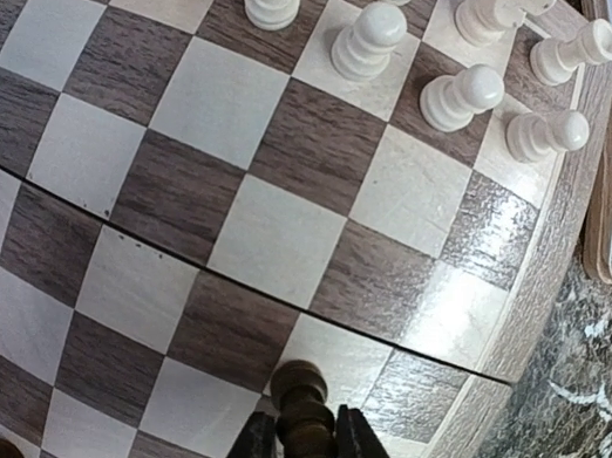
The point at x=253, y=110 closer than the point at x=590, y=299? Yes or no? -> yes
how far apart the point at x=590, y=299 and the point at x=583, y=88 -> 9.8 cm
Calculate the distance from the point at x=253, y=110 to the point at x=401, y=138. -> 4.3 cm
How far does the point at x=246, y=218 lie from the point of view of this shot? -> 10.8 cm
Need depth of the point at x=236, y=370 from the camera. -> 11.1 cm
Tell me the distance between the camera and the point at x=592, y=165. -> 12.2 cm
Tell me the distance between the point at x=592, y=165 and the point at x=236, y=370. -> 14.2 cm
Could you estimate how far the point at x=583, y=88 is from the camera? -> 12.0 cm
